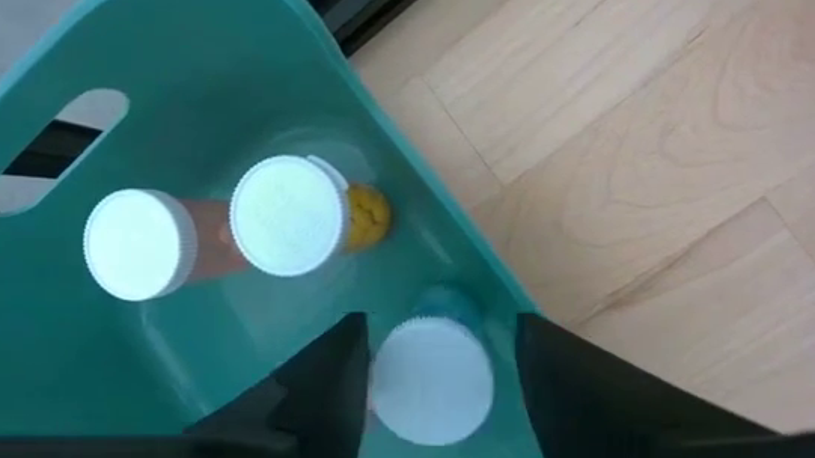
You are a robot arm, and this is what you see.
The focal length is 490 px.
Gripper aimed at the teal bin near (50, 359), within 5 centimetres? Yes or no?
No
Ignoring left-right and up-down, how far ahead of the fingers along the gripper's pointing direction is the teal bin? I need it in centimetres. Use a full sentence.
Only counting the approach direction, the teal bin is forward of the fingertip plane by 3.4 centimetres.
